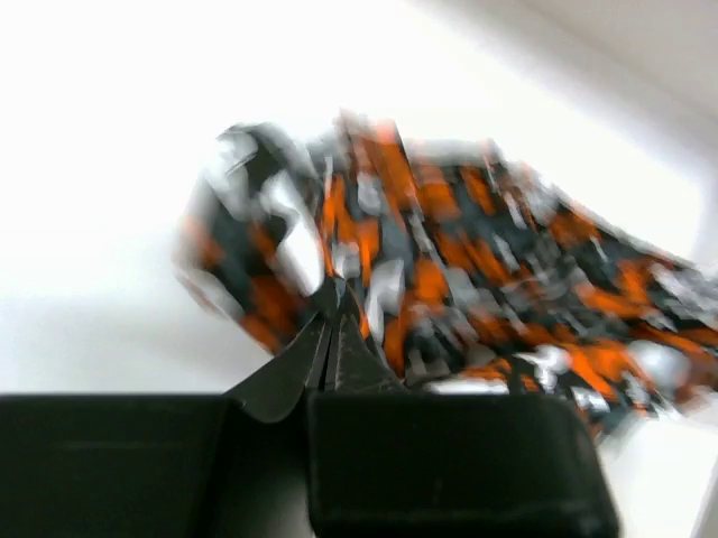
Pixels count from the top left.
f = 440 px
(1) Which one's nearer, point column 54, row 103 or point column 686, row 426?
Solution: point column 54, row 103
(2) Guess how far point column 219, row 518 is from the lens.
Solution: 38 mm
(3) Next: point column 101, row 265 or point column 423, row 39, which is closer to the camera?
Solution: point column 101, row 265
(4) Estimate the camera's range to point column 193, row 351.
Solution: 438 mm
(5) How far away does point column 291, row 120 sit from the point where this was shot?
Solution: 449 mm
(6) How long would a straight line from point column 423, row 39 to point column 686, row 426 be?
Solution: 678 mm
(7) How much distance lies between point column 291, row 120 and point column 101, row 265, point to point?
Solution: 230 mm
